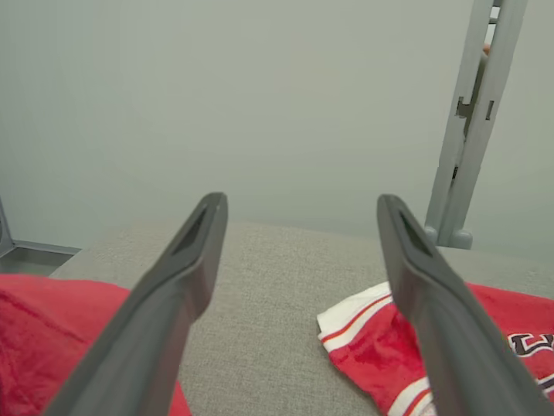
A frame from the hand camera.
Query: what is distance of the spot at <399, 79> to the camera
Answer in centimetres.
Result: It's roughly 64.2 cm from the lens.
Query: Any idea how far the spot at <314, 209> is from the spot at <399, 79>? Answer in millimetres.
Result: About 299 mm, straight-line.
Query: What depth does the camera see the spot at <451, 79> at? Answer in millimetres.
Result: Roughly 628 mm.
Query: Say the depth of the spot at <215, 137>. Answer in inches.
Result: It's about 29.2 in away.
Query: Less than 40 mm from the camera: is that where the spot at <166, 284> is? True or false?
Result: false
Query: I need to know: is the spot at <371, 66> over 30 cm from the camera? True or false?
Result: true
